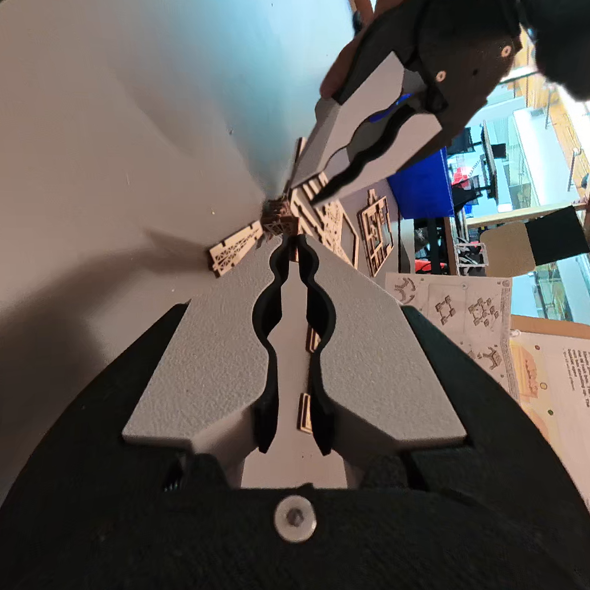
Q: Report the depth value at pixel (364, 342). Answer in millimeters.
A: Roughly 85 mm.
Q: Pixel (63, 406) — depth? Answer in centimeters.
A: Roughly 12.4 cm.
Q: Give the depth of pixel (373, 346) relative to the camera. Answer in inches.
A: Roughly 3.3 in.
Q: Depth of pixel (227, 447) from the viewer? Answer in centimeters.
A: Roughly 7.1 cm.
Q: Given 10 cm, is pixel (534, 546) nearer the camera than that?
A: Yes.
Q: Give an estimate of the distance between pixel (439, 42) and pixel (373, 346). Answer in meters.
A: Roughly 0.203 m.
